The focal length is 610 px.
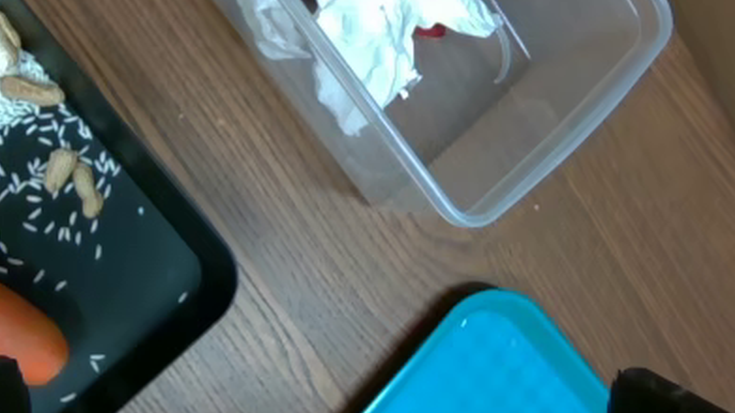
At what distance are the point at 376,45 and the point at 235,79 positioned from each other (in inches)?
3.22

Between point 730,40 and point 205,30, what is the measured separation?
15.28 inches

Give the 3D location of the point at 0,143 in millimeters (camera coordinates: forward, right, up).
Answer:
(282, -178, 31)

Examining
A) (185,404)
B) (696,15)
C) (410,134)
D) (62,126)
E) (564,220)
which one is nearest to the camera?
(62,126)

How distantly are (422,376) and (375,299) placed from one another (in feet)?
0.183

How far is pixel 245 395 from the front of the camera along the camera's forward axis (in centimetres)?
33.1

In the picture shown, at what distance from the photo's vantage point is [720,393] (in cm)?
48.8

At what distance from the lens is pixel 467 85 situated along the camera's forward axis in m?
0.403

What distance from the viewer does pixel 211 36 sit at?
332mm

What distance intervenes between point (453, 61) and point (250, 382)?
0.768 feet

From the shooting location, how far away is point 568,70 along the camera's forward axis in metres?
0.375

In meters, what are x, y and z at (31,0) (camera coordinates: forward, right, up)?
(0.292, -0.171, 0.105)

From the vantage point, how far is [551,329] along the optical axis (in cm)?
41.3

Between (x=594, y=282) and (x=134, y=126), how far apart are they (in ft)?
1.059

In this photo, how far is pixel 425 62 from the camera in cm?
38.9

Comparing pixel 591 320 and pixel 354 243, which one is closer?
pixel 354 243

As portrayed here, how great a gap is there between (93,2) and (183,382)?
20.5 cm

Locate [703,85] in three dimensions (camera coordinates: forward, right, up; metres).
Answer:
(0.501, 0.267, 0.097)

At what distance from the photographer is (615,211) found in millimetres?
453

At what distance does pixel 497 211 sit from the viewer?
0.282m

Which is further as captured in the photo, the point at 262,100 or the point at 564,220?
the point at 564,220

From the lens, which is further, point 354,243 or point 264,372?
point 354,243

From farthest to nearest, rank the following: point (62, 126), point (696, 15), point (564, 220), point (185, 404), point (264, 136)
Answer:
1. point (696, 15)
2. point (564, 220)
3. point (264, 136)
4. point (185, 404)
5. point (62, 126)
